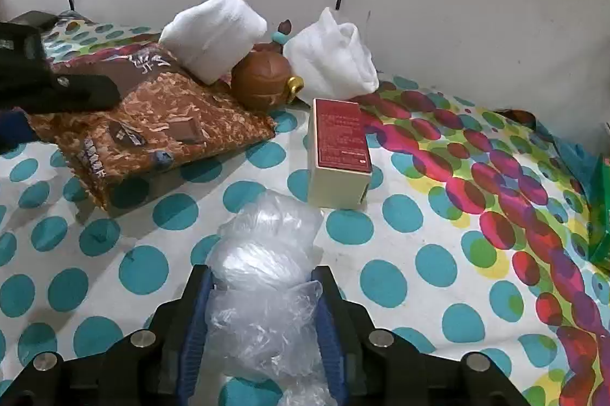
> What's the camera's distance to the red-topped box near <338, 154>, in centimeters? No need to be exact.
Around 16 centimeters.
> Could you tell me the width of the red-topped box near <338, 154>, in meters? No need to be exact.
It measures about 0.03 meters.
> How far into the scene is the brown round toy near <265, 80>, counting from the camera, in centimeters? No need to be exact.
Looks like 21 centimeters.
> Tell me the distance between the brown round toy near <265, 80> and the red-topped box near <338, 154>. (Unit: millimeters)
Just about 77 millimeters.
